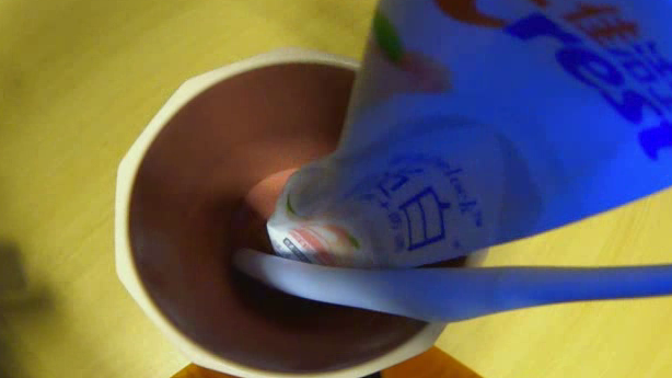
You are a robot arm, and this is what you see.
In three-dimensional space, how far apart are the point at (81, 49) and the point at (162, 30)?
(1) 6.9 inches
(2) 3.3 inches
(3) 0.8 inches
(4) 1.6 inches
2

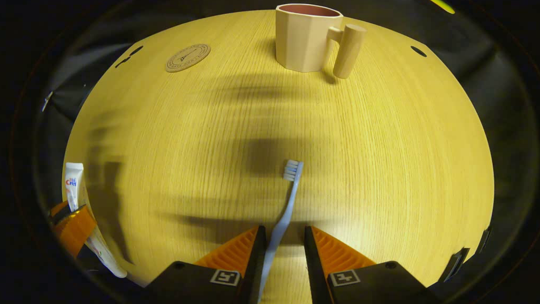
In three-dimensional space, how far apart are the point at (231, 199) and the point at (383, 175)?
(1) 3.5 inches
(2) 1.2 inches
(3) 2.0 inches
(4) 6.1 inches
4

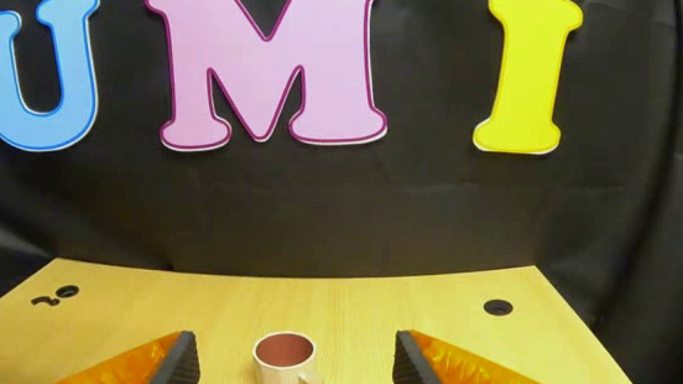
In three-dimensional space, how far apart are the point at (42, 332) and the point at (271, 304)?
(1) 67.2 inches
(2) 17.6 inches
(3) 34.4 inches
2

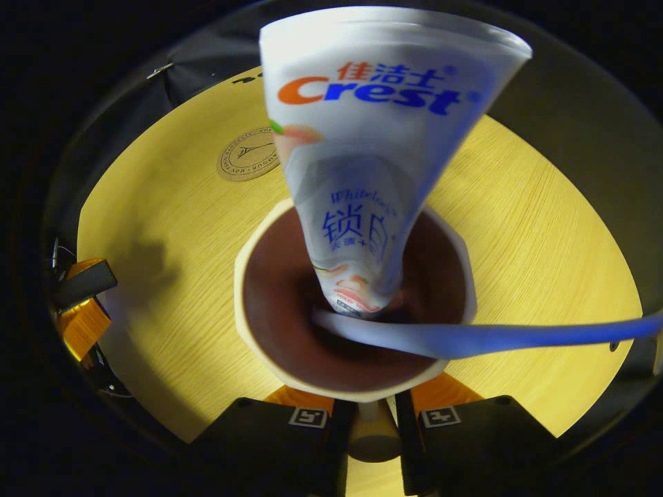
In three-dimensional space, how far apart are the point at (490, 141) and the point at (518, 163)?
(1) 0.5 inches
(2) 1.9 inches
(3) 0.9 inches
2

